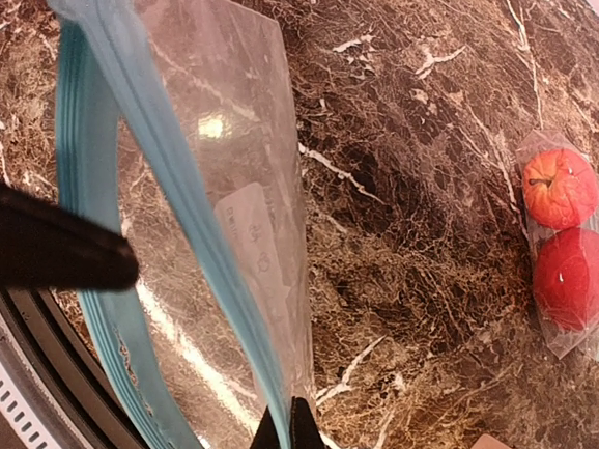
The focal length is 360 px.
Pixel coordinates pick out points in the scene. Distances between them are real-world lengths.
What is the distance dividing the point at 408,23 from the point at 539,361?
0.32 meters

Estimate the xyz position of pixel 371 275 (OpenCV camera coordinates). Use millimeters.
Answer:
(51, 36, 248)

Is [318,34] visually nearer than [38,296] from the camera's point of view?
No

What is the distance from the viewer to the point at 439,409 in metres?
0.24

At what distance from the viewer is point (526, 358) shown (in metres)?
0.25

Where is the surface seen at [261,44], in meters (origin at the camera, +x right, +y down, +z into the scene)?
(-0.030, -0.146, 0.261)

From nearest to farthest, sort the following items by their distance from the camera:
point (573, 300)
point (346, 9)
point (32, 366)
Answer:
point (573, 300)
point (32, 366)
point (346, 9)

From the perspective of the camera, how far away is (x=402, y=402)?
239 millimetres

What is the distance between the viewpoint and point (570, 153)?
0.21 meters

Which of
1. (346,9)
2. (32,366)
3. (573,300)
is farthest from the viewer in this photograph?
(346,9)

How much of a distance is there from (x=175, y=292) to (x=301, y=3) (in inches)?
10.22

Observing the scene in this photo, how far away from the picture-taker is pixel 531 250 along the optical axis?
0.26m

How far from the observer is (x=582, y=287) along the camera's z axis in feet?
0.61

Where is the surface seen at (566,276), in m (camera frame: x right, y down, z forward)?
(0.187, 0.035, 0.198)

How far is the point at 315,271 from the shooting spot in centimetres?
24.6

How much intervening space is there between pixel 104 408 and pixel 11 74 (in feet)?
1.04

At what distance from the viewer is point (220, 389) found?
23.0 cm

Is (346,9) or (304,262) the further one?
(346,9)

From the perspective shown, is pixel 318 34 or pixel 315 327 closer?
pixel 315 327

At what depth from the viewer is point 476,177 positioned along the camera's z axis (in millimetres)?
263

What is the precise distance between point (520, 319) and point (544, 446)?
0.14 m

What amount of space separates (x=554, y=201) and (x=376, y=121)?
0.15 metres

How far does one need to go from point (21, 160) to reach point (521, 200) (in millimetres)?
432
